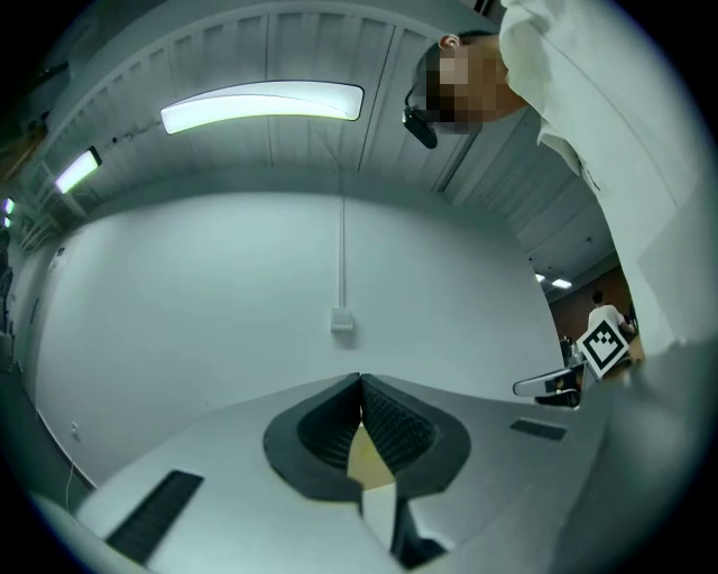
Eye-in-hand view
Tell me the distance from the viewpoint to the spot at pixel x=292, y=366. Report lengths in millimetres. Approximately 584mm
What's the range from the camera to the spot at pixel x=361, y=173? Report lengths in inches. Approximately 51.1in
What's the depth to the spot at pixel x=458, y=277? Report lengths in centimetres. Approximately 96.5cm
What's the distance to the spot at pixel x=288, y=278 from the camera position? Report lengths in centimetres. Approximately 74.0cm
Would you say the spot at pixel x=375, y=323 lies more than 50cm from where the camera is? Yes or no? Yes
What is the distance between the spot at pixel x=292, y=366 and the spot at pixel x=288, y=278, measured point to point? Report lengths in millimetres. Approximately 381mm
